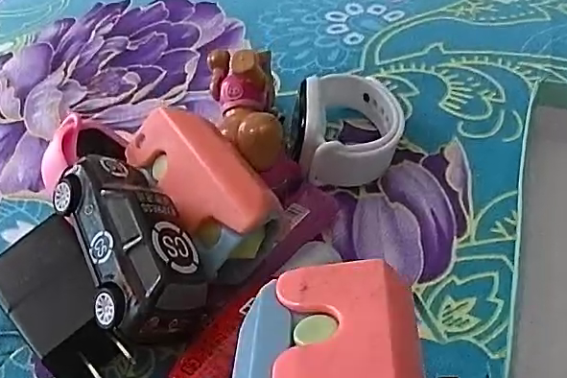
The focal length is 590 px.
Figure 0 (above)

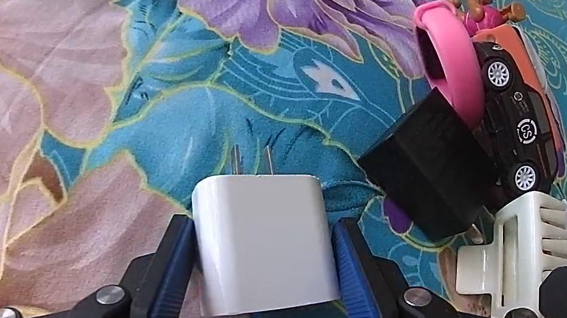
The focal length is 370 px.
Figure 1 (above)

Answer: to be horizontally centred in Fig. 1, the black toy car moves left.
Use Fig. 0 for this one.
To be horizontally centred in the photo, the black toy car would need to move right.
